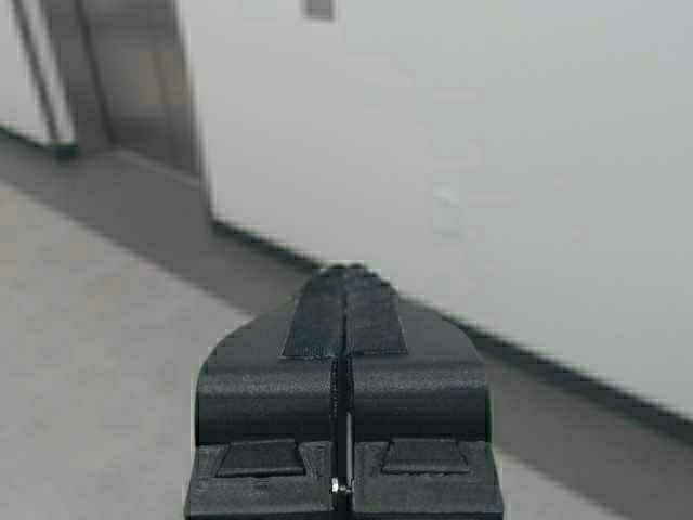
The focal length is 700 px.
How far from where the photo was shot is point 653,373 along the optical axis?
153.3cm

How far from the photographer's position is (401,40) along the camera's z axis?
5.358 feet

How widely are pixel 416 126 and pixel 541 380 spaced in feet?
2.304

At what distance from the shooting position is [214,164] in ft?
7.730

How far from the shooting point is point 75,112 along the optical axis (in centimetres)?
318.2

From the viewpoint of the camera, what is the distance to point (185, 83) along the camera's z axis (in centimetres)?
272.0

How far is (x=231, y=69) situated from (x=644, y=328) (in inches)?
53.77

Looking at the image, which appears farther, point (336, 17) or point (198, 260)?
point (198, 260)

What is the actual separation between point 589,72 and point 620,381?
2.317ft

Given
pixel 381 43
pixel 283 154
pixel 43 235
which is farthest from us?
pixel 43 235

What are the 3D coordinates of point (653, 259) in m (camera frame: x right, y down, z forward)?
(0.571, 0.032, 1.424)

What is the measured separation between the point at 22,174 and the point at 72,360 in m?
1.602

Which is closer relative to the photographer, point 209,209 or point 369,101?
point 369,101

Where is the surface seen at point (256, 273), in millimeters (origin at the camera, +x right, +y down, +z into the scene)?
(-374, 95, 2255)

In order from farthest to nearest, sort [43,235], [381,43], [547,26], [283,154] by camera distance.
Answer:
[43,235] > [283,154] > [381,43] > [547,26]

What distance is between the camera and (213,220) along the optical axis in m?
2.492

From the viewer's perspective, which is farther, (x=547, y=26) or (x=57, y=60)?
(x=57, y=60)

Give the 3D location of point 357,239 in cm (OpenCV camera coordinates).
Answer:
(-4.3, -1.1, 201.0)

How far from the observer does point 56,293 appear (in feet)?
7.104

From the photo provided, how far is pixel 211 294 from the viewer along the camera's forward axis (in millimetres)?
2155

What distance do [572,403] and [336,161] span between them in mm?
882

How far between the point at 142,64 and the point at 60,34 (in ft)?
1.469

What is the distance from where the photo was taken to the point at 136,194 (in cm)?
286.3
